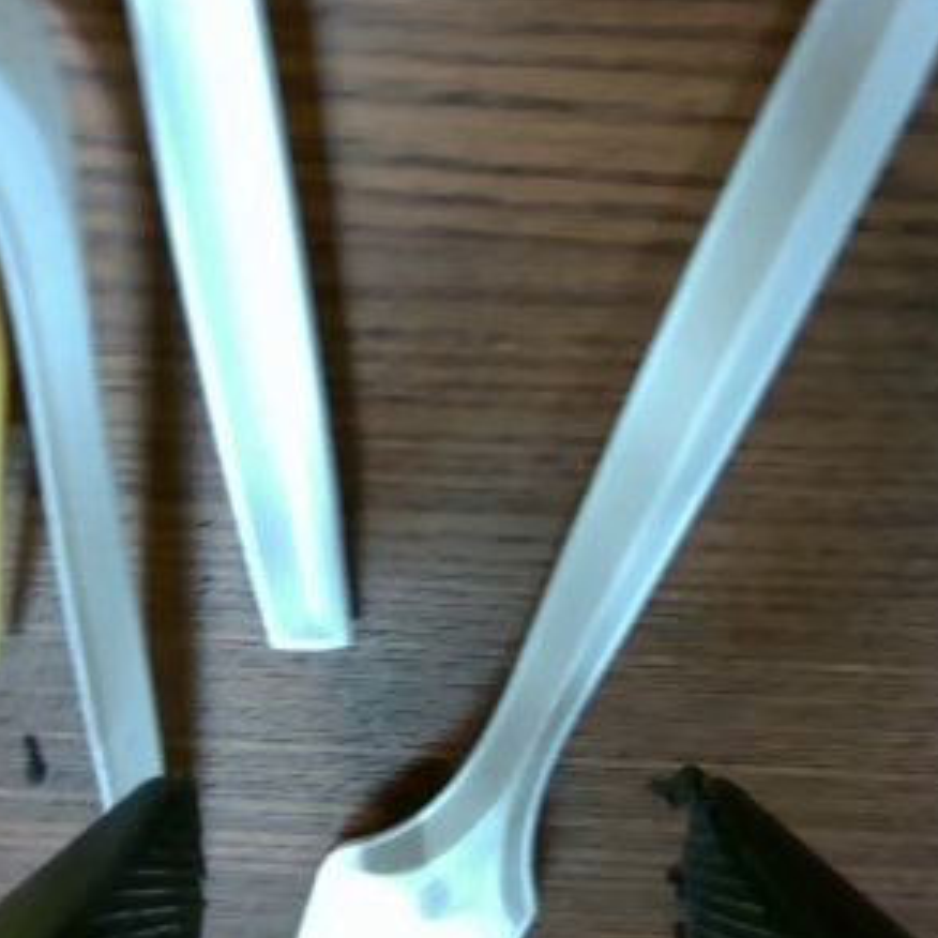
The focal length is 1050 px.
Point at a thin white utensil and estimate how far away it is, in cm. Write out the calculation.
Location: (271, 393)
Edges: (177, 272), (301, 250)
Size in the image = √((301 − 177)² + (272 − 250)²) = 126 px
True size ≈ 1.1 cm
Depth = focal length × true size ÷ size in the image = 1050 × 1.1 ÷ 126 = 9.2 cm
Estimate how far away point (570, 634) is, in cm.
11.1
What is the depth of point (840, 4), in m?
0.083
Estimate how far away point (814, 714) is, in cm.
11.3
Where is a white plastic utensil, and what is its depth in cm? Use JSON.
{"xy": [422, 907], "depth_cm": 12.6}
